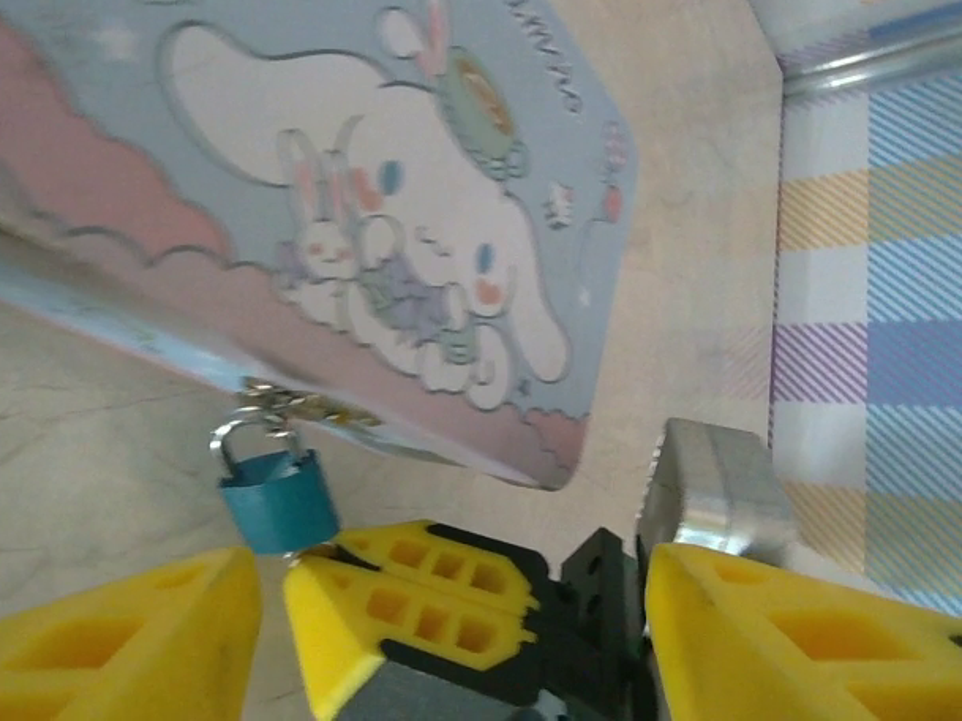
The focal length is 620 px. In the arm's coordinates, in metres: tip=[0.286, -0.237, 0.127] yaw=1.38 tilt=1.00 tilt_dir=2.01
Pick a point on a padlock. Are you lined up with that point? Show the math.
Padlock: at (275, 492)
Where the gripper would land if lowered straight down: (126, 498)
Gap right in the image ≈ 0.018 m
Gap up in the image ≈ 0.003 m
Image right, in the arm's axes = (cos(yaw), sin(yaw)) = (cos(1.38), sin(1.38)) = (0.190, 0.982)
Image up, in the arm's axes = (-sin(yaw), cos(yaw)) = (-0.982, 0.190)
Move = gap right × image right + gap up × image up = 0.018 × (0.190, 0.982) + 0.003 × (-0.982, 0.190) = (0.000, 0.018) m
New position = tip + move = (0.286, -0.237) + (0.000, 0.018) = (0.286, -0.219) m
Distance to move = √(0.000² + 0.018²) = 0.018 m
Lined up (within 0.02 m)? 0.018 < 0.02, so yes
